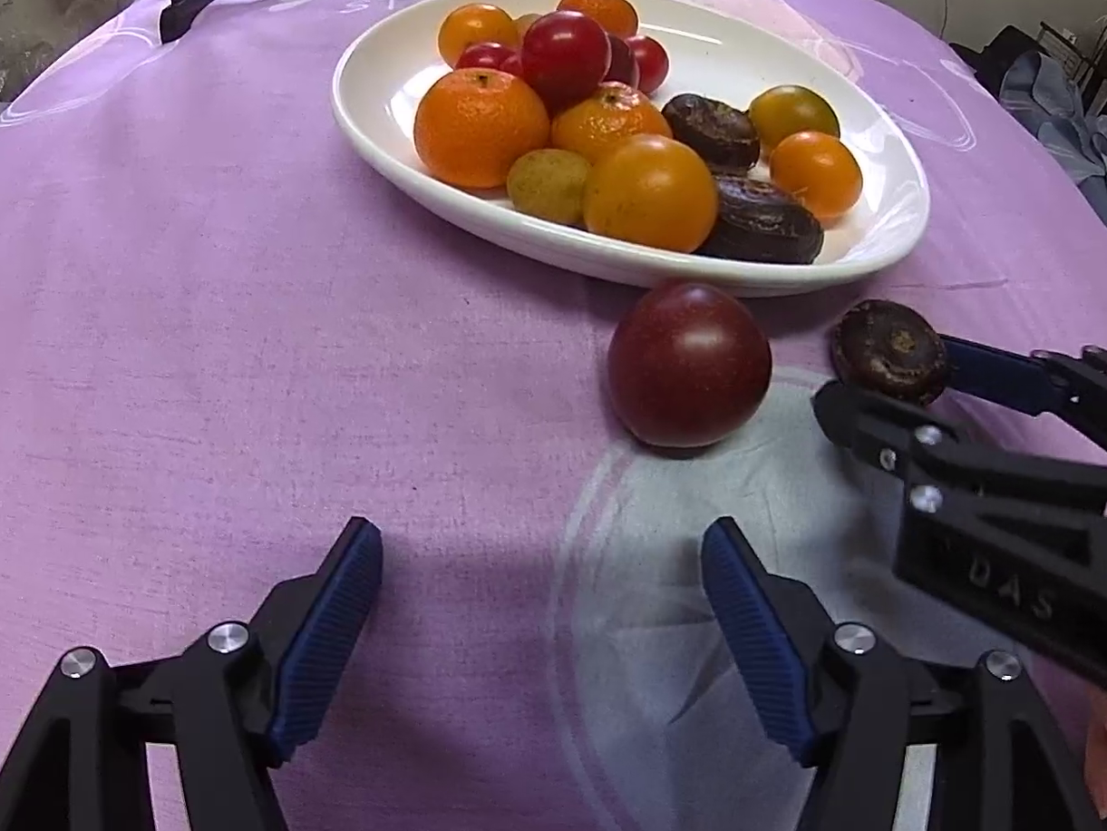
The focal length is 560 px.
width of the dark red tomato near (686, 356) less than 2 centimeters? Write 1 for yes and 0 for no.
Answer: 0
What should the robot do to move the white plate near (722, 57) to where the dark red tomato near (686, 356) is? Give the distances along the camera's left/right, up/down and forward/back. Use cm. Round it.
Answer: 7 centimeters left, 18 centimeters down, 15 centimeters back
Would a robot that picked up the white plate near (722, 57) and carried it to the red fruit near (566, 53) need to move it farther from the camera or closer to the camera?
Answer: closer
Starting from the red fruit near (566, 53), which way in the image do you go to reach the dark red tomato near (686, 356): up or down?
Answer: down
